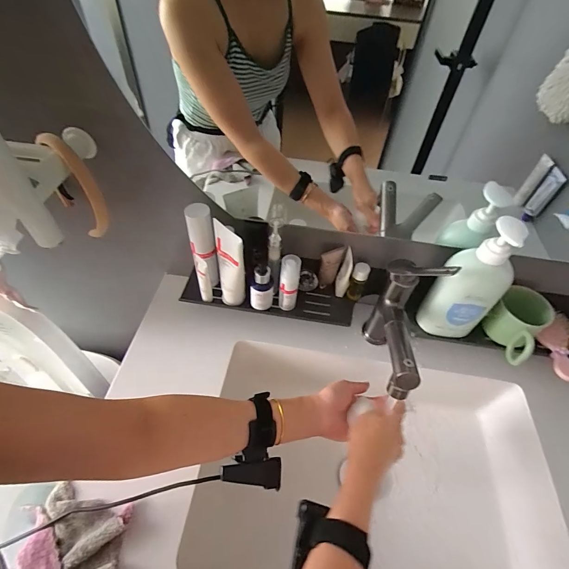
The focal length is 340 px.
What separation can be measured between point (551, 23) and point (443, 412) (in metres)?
1.36

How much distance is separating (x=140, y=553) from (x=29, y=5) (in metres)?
0.62

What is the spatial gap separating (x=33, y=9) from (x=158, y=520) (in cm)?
60.0

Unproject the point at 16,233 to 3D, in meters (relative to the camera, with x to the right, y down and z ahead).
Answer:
(-0.294, -0.056, 0.372)

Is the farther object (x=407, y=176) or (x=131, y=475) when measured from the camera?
(x=407, y=176)

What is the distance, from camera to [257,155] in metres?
0.70

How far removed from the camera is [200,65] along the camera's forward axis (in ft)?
2.42

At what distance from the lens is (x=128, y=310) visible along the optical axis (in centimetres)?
78.5

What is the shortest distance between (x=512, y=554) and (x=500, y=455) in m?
0.14

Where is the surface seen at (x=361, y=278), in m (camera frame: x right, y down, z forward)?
(0.128, -0.010, 0.566)

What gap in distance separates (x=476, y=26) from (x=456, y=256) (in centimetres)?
112.4

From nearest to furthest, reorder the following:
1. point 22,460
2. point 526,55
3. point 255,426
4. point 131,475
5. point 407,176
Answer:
point 22,460 < point 131,475 < point 255,426 < point 407,176 < point 526,55

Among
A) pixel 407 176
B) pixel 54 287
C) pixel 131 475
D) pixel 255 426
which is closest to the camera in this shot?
pixel 131 475

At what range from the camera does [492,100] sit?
54.66 inches

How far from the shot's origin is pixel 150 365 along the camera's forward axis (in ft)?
2.45

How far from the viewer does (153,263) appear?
0.68 meters

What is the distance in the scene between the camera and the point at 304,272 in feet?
2.00

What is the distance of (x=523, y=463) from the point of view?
1.835ft

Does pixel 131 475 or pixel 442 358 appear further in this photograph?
pixel 442 358

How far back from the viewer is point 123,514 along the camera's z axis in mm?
430

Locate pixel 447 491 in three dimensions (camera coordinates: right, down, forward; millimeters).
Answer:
(280, 356, 582)

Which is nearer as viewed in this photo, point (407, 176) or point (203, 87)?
point (203, 87)

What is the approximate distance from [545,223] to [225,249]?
82.4cm
